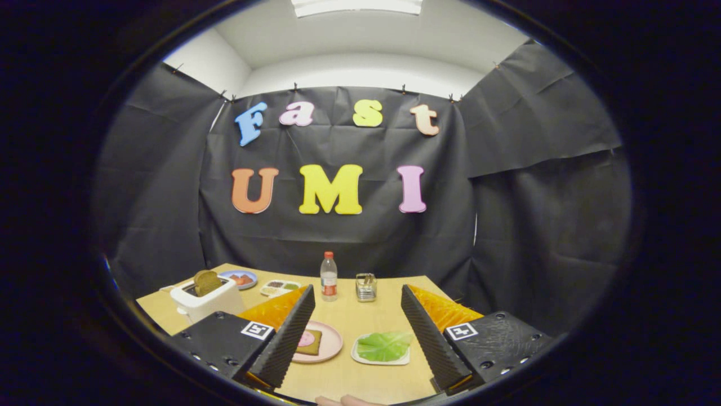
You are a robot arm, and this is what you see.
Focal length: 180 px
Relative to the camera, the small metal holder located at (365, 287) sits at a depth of 25 inches.
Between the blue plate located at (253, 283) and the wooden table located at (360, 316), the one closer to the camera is the wooden table.
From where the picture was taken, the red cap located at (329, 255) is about 25 inches away.
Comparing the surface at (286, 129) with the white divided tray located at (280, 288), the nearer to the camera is the white divided tray located at (280, 288).
